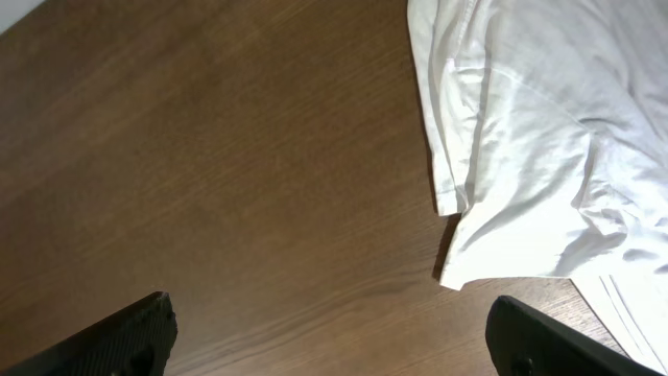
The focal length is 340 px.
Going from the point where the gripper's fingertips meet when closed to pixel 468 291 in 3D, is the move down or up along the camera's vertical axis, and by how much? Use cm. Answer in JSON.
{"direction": "down", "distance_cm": 6.4}

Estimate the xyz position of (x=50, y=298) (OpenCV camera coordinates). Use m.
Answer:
(-0.317, 0.126, 0.379)

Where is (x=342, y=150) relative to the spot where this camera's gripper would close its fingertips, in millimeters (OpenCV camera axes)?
(11, -69, 224)

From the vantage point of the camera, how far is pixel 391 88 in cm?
30.7

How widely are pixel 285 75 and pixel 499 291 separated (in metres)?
0.285

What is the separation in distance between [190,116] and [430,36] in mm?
238

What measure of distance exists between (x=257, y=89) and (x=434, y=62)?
164 millimetres

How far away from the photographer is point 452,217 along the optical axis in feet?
1.025

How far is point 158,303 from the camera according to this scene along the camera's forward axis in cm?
8.6

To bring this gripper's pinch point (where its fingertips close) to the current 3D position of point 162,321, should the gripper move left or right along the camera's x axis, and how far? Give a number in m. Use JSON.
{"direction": "left", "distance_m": 0.044}

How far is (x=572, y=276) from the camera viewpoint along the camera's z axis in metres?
0.294

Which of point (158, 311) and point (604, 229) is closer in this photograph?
point (158, 311)

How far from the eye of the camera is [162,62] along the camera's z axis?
333 mm

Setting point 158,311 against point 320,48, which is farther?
point 320,48

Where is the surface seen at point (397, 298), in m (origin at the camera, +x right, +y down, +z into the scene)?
(0.064, 0.108, 0.327)

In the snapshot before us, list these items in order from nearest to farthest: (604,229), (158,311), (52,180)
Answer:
(158,311) → (604,229) → (52,180)

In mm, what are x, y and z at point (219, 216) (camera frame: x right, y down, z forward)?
(-112, 30, 342)

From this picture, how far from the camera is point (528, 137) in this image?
28.8 cm

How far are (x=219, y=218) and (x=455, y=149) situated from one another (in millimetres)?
236

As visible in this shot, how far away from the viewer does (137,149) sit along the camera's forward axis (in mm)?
346

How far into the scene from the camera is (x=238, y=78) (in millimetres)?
324

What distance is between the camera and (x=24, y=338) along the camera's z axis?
1.277ft

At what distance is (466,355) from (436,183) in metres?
0.170

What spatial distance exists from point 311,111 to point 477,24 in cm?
16.2

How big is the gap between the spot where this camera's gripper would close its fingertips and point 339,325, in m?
0.264

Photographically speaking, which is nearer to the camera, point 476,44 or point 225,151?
point 476,44

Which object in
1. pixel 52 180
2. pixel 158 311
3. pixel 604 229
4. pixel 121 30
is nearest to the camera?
pixel 158 311
